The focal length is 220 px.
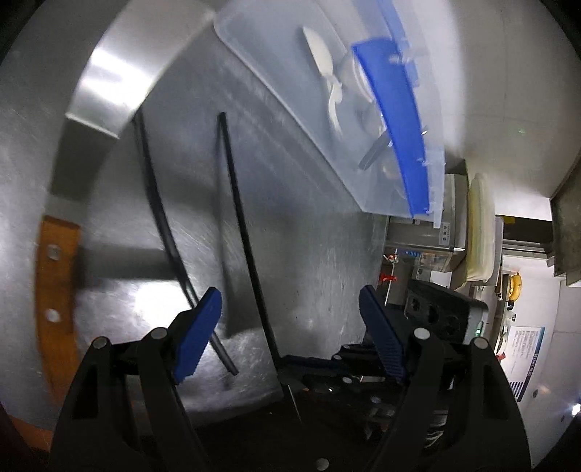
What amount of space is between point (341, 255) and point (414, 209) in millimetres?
135

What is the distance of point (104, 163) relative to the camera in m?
0.093

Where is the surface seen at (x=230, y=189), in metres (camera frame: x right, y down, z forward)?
(-0.046, -0.037, 0.171)

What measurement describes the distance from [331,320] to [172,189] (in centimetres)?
30.6

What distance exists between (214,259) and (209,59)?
16.7cm

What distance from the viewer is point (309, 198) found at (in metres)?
0.261

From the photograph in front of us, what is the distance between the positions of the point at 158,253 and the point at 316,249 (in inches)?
7.71

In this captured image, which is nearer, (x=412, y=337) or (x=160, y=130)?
(x=412, y=337)

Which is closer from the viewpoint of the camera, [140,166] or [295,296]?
[140,166]

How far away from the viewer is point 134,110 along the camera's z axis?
0.098 metres

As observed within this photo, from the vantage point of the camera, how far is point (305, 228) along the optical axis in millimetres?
260

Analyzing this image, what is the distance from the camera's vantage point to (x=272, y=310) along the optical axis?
22.1 cm

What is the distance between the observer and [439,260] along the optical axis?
0.578 meters

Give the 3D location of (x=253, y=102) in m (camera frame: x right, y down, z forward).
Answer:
(-0.032, -0.123, 0.178)

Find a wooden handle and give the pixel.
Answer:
(54, 290)

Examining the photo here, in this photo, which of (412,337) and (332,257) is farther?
(332,257)

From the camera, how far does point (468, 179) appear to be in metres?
0.493

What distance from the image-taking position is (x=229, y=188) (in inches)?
6.71
